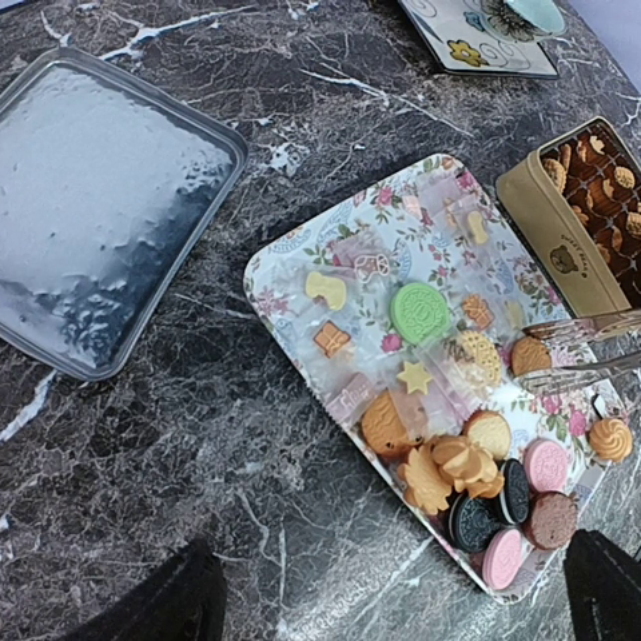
To reach the horizontal middle of the picture, the tan cookie at pixel (529, 357) must slide left.
direction to move the tan cookie at pixel (529, 357) to reach the floral tray at pixel (411, 212), left or right: left
Compared with the tan cookie at pixel (529, 357), the green cookie at pixel (419, 313) sits to the left in the photo.
